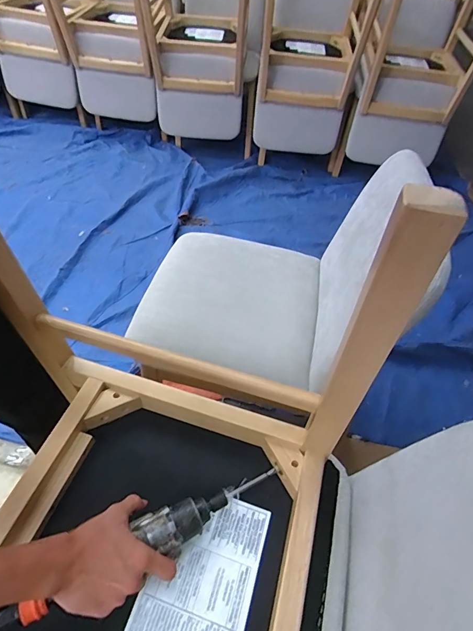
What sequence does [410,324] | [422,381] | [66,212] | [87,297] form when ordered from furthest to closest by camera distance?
[66,212] → [87,297] → [422,381] → [410,324]

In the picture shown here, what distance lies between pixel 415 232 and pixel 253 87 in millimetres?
2228

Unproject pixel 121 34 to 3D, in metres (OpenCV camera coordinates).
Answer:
(-0.684, -1.668, 2.178)

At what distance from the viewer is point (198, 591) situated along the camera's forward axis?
447 mm

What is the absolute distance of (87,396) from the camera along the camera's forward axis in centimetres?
55.9

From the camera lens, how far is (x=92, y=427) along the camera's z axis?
1.816 feet

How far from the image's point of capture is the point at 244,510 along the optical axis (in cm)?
50.6

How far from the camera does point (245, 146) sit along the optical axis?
8.177 feet

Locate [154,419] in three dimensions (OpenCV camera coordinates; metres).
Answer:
(-0.127, 0.161, 0.583)

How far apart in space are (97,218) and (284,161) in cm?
128.4

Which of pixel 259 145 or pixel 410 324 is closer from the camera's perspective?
pixel 410 324

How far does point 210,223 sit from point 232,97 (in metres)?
0.795

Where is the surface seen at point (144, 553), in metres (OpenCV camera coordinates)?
(-0.099, 0.258, 0.409)

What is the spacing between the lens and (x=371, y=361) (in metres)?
0.411

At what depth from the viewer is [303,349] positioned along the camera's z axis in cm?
76.9

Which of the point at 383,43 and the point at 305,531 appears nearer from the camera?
the point at 305,531

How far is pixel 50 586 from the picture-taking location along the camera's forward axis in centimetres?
35.5

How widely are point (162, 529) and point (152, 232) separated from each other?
1636 millimetres

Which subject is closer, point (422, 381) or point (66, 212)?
point (422, 381)

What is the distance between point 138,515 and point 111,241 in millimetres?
1531

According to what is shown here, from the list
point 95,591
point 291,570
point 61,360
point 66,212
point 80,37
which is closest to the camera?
point 95,591

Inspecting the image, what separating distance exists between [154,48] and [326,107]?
1003mm

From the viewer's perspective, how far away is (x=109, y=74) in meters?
2.271
